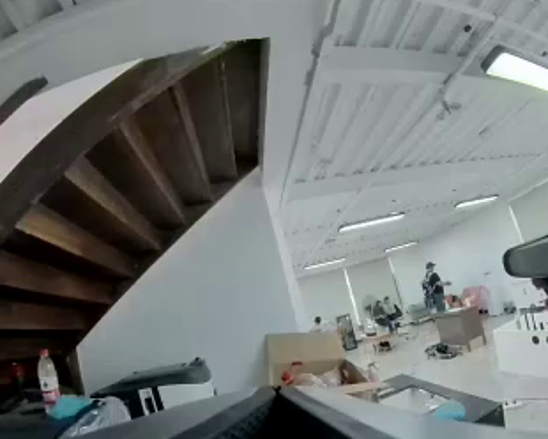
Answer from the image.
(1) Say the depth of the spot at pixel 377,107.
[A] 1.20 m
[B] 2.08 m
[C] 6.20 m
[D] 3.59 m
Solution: B
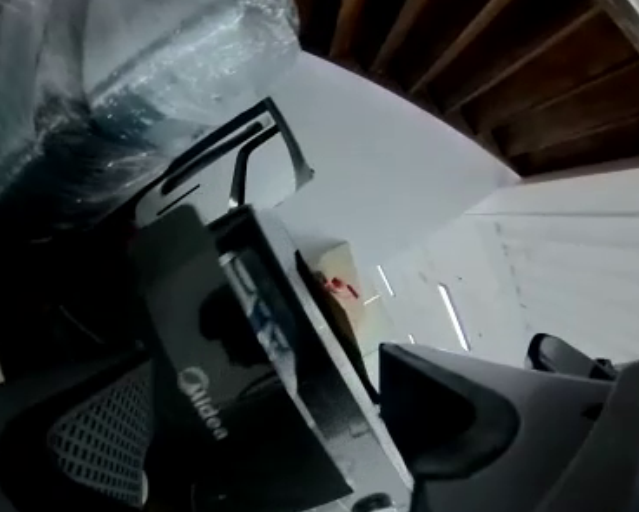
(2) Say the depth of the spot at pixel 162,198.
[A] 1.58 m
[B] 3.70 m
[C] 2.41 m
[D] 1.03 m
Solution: D
